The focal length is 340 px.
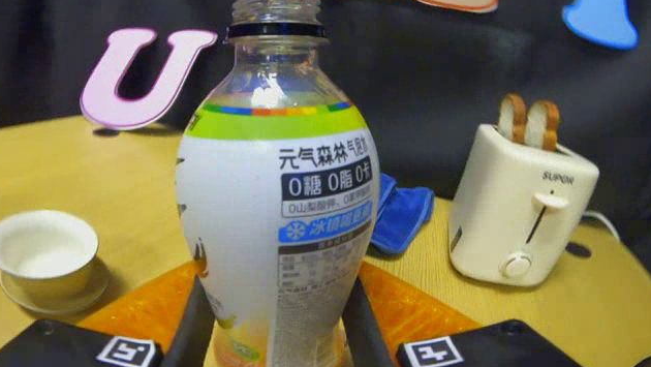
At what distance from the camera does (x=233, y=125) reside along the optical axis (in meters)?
0.079

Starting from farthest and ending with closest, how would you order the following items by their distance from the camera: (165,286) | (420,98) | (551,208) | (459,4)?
1. (420,98)
2. (459,4)
3. (551,208)
4. (165,286)

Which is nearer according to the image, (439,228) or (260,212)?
(260,212)

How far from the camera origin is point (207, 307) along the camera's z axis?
11.4cm

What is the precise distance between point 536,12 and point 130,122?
0.852m

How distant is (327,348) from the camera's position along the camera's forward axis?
12.9 cm

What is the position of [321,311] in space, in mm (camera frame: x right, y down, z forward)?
(0, 50, 106)

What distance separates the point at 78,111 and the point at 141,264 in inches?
28.47

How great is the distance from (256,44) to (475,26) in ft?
1.823

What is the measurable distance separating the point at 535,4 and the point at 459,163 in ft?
1.223

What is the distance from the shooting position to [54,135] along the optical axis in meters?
0.506

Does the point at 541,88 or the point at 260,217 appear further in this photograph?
the point at 541,88

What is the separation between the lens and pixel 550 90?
19.48 inches

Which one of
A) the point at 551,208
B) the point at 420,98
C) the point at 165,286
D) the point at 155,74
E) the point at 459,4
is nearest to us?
the point at 165,286

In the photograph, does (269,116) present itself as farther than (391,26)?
No

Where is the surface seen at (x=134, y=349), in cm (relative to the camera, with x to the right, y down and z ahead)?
(-4.7, 5.5, 6.9)

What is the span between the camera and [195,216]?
3.33 inches

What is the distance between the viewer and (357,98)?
62.7 centimetres

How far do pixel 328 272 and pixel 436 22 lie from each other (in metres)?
0.566

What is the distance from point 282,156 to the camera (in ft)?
0.255

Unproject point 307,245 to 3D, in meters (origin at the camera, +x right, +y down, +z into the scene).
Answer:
(-0.004, 0.018, 0.084)

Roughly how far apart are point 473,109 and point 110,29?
3.023ft

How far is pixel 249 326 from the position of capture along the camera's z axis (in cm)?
10.3
